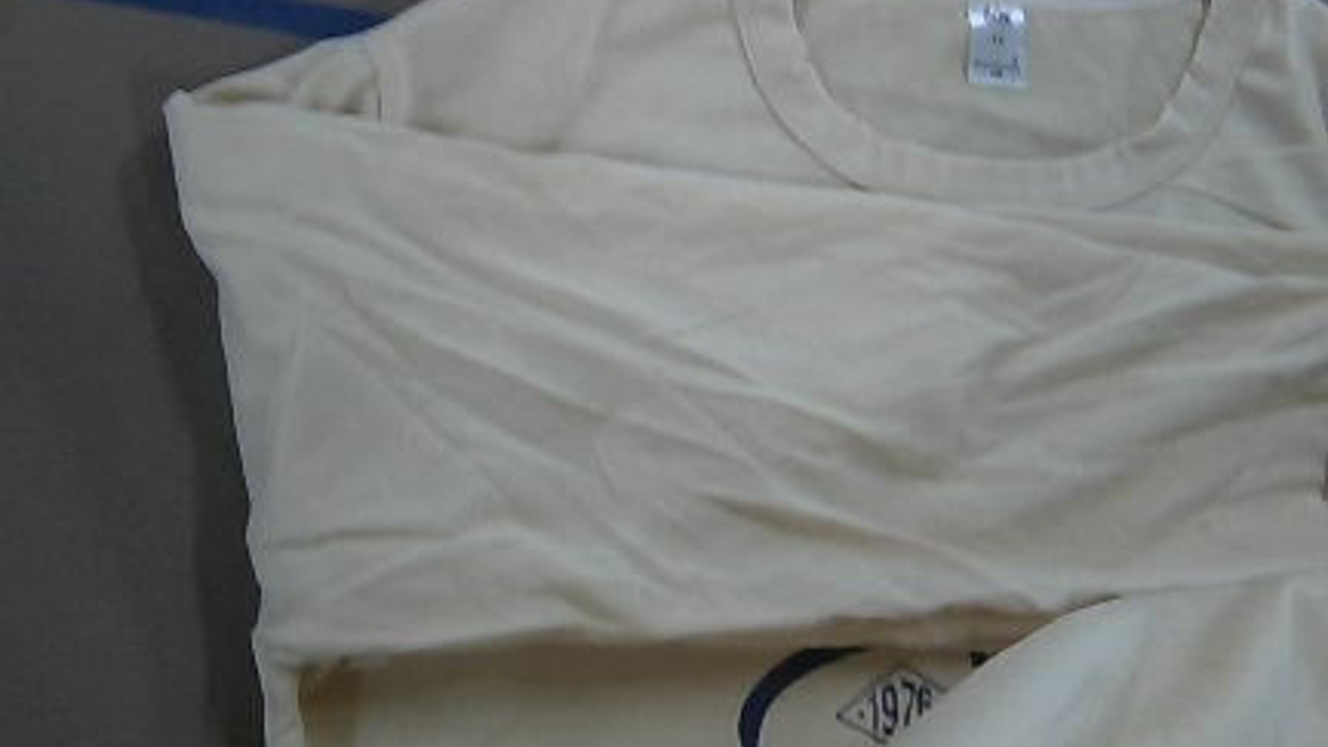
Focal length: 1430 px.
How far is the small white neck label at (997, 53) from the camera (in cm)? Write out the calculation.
True size ≈ 2.7 cm
Opposite edges: (997, 4), (997, 87)
Apparent size = 87 − 4 = 83 px
Depth = focal length × true size / apparent size = 1430 × 2.7 / 83 = 46.5 cm
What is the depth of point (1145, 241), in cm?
44.8
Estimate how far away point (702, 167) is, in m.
0.407
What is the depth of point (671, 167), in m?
0.403
